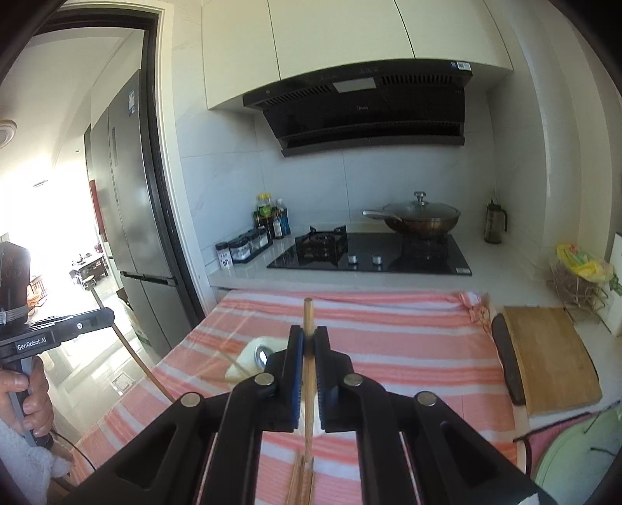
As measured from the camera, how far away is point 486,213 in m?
0.85

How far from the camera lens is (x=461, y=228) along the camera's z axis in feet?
3.27

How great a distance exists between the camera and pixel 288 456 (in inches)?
12.18

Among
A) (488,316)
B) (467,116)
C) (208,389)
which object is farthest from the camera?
(467,116)

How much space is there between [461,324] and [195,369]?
27.59 inches

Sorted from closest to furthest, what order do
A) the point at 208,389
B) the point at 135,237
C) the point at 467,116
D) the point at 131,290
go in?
the point at 208,389, the point at 467,116, the point at 135,237, the point at 131,290

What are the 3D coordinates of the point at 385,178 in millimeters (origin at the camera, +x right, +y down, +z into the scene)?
(384, -443, 1066)

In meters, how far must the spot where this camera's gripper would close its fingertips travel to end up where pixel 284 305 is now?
0.63

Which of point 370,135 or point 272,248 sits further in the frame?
point 272,248

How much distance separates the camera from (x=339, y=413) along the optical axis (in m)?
0.07

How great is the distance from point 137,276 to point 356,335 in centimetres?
129.6

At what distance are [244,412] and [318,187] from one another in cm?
125.0

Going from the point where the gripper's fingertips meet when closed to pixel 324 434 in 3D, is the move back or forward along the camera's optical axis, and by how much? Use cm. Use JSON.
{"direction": "forward", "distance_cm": 21.7}

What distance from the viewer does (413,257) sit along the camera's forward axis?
815 millimetres

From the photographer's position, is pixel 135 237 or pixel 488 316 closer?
pixel 488 316

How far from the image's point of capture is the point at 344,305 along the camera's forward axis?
27.06 inches

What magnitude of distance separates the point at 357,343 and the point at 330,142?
88.5 centimetres

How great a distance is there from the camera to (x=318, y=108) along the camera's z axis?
85.9 cm

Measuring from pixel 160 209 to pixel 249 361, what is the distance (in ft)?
2.42

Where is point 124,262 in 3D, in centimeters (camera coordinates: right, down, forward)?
(-115.0, -4.2, 119.1)

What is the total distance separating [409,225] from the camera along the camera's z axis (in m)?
0.74

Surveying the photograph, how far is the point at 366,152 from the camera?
1.05 m

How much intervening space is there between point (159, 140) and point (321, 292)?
81.5 cm

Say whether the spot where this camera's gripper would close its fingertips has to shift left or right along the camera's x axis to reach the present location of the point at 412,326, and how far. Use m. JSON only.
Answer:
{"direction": "right", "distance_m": 0.273}

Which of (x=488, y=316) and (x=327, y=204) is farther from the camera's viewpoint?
(x=327, y=204)

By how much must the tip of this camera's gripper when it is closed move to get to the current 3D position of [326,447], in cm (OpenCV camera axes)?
(3.2, 26.5, 19.1)

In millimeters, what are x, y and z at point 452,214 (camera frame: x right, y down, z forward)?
(514, -190, 715)
